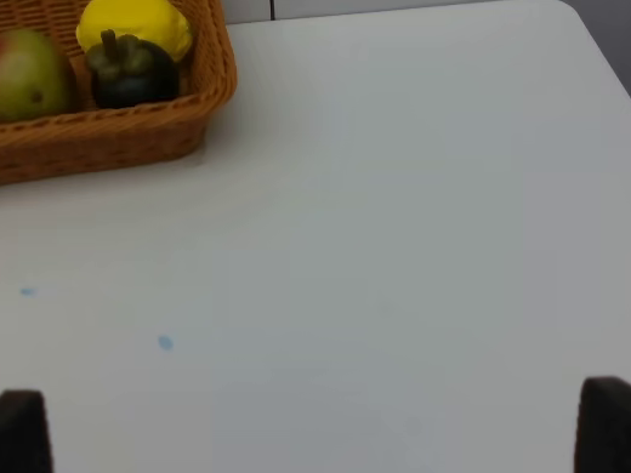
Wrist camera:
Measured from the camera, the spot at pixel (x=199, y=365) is 17 inches away.
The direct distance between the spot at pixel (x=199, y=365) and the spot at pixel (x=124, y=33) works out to 11 inches.
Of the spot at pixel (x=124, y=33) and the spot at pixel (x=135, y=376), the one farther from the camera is the spot at pixel (x=124, y=33).
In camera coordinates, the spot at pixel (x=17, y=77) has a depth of 20 inches.
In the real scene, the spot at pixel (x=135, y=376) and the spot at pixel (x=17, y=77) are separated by 9 inches, point to point.
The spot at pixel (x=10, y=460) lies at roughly 4 inches from the camera.
